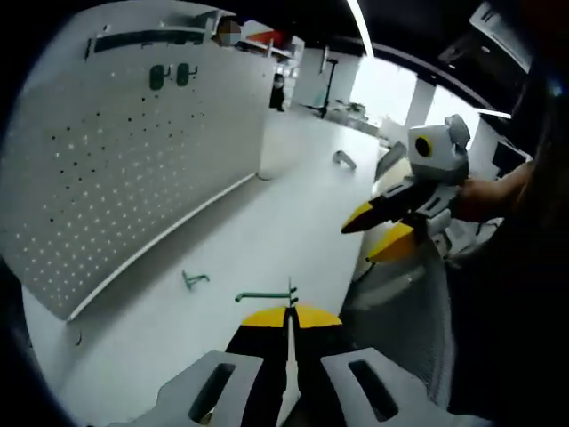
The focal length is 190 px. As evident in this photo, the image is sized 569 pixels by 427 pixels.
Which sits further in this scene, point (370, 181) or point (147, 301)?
point (370, 181)

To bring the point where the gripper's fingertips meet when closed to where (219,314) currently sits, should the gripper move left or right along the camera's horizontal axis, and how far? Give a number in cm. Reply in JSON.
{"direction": "left", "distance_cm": 10.7}

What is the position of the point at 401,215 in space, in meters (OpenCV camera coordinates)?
(0.149, -0.003, 0.215)

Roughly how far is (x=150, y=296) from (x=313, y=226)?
392 millimetres

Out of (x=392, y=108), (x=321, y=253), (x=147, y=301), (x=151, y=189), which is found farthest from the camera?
(x=392, y=108)

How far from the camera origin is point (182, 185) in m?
0.352

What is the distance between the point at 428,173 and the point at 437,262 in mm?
135

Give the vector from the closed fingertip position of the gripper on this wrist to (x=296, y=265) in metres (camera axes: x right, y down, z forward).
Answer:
(0.021, 0.044, 0.242)

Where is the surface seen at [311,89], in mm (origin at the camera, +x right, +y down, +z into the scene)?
(656, -3450, 4219)

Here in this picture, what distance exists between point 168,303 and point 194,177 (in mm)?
265

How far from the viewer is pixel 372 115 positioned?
4.304 metres

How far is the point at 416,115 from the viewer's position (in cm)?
373.7

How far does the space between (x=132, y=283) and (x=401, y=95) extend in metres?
5.918

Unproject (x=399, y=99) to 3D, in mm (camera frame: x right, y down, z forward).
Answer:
(3069, -3233, 3729)

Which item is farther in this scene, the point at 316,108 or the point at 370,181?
the point at 316,108

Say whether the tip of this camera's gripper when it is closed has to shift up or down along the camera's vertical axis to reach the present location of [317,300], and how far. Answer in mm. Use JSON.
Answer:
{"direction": "down", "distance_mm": 97}

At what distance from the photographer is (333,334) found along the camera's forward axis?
0.226 feet

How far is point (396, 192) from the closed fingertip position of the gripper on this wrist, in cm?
17.6

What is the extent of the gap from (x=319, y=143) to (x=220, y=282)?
3.101 ft

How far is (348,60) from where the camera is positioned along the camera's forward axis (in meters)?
3.748

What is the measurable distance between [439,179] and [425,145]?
0.138 feet

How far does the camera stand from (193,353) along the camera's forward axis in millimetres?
201

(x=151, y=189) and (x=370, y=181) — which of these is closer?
(x=151, y=189)

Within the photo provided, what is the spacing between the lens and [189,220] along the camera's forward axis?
1.323 ft

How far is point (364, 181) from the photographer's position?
2.432 feet

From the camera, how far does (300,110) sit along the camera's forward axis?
1.994 m

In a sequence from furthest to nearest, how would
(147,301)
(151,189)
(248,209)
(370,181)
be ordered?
1. (370,181)
2. (248,209)
3. (151,189)
4. (147,301)
